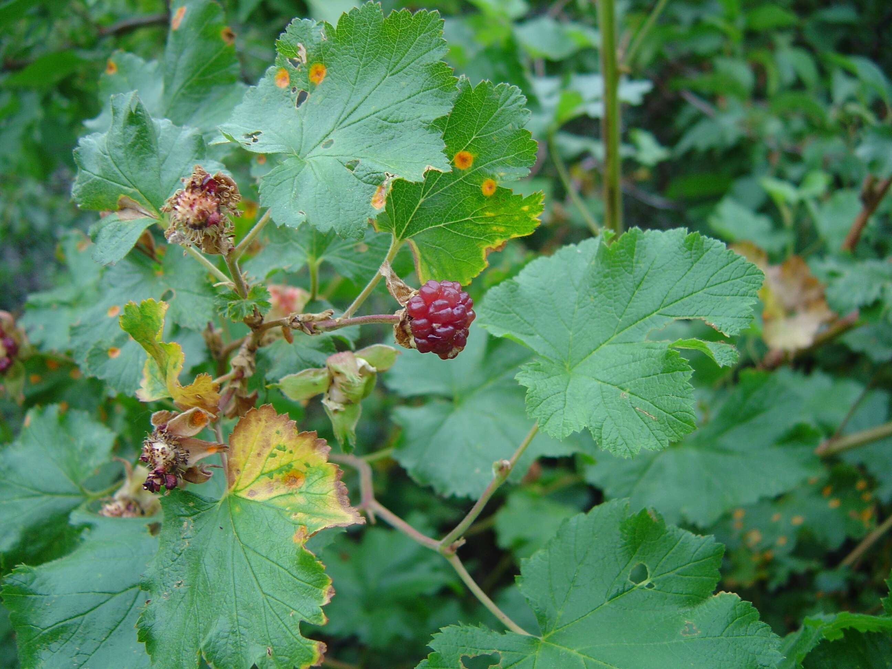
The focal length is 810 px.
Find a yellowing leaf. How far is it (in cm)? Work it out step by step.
Position in the image: (287, 470)
Edges: (235, 425), (351, 523)
Size in the image = sqrt((351 - 235)**2 + (523 - 425)**2) = 152 px
Physical size ~ 2.9 cm
Depth = focal length * physical size / size in the image = 810 * 2.9 / 152 = 15.5 cm
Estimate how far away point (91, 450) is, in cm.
20.4
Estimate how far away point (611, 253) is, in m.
0.176
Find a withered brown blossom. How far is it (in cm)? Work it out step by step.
Position in the image: (203, 211)
Edges: (195, 245), (217, 172)
Size in the image = sqrt((217 - 195)**2 + (245 - 172)**2) = 76 px
Physical size ~ 1.4 cm
Depth = focal length * physical size / size in the image = 810 * 1.4 / 76 = 14.9 cm
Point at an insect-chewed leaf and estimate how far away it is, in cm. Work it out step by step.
Position in the image: (616, 327)
Edges: (523, 383), (745, 261)
Size in the image = sqrt((745 - 523)**2 + (383 - 261)**2) = 253 px
Physical size ~ 5.3 cm
Depth = focal length * physical size / size in the image = 810 * 5.3 / 253 = 17.0 cm
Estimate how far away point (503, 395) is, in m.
0.238
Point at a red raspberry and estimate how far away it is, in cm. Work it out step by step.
Position in the image: (441, 318)
Edges: (440, 281), (442, 359)
Size in the image = sqrt((442 - 440)**2 + (359 - 281)**2) = 78 px
Physical size ~ 1.4 cm
Depth = focal length * physical size / size in the image = 810 * 1.4 / 78 = 14.5 cm
